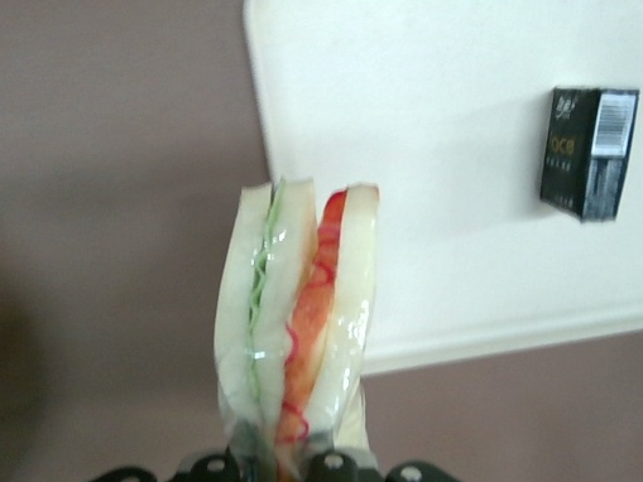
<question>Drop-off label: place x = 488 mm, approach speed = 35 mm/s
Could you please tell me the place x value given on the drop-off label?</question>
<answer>The place x value is 488 mm.</answer>
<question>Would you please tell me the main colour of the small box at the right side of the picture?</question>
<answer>Black</answer>
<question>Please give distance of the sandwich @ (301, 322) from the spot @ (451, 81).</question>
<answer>About 21.7 centimeters.</answer>
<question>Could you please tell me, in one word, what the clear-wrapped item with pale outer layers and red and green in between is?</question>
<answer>Sandwich</answer>
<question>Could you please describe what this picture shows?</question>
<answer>A gripper at the bottom edge is by a sandwich in clear wrapping, with a small black box lying on a white surface to the right and a brownish surface around it.</answer>
